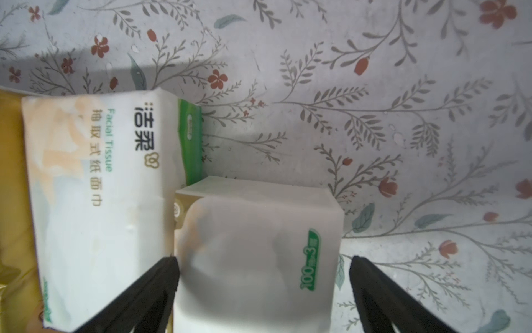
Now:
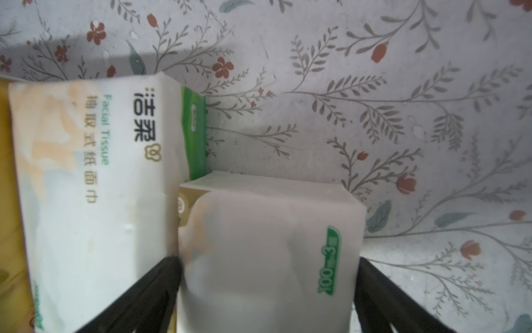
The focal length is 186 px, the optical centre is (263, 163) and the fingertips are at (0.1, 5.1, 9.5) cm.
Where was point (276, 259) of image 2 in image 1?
[262, 259]
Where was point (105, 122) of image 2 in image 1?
[108, 133]
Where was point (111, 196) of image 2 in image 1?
[114, 200]
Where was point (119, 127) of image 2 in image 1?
[121, 138]
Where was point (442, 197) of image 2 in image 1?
[421, 200]
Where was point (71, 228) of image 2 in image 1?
[78, 229]
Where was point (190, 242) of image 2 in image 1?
[185, 243]
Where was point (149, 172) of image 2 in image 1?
[148, 178]
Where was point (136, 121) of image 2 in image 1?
[136, 132]
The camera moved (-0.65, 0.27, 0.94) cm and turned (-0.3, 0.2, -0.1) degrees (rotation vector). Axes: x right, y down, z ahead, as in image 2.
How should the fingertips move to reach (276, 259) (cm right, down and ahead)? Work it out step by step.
Same point in image 1: (262, 259)
Lens distortion: small
With the camera's turn undone = (262, 259) rotated by (0.3, -0.2, 0.1) degrees = (261, 258)
Shift in x = 261 − 276 = -15 px
Pixels from centre = 261 − 263 = -2 px
Depth = (focal length × move right − pixels from centre × move ahead) / shift = (186 × (-0.65) − (-2) × 0.94) / (-15) = (-120.9 − (-1.88)) / (-15) = -119.02 / (-15) = 7.9 cm
Right of the camera ≈ 0.5 cm
Down from the camera ≈ 3.8 cm
From the fingertips = (right, down, depth) − fingertips = (0.5, 3.8, 7.9) − (0.1, 5.1, 9.5) = (0.4, -1.3, -1.6) cm
If I closed now, would that point be between the fingertips? no
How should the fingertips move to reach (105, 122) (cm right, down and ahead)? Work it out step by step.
Same point in image 1: (108, 133)
Lens distortion: small, but non-square pixels can throw off triangulation
Estimated depth ≈ 8.6 cm
Right of the camera = (x − centre x) × depth / focal length = (105 − 263) × 8.6 / 186 = -7.3 cm
Down from the camera = (y − centre y) × depth / focal length = (122 − 163) × 8.6 / 186 = -1.9 cm
From the fingertips = (right, down, depth) − fingertips = (-7.3, -1.9, 8.6) − (0.1, 5.1, 9.5) = (-7.4, -7.0, -0.9) cm
If I closed now, would that point be between the fingertips? no
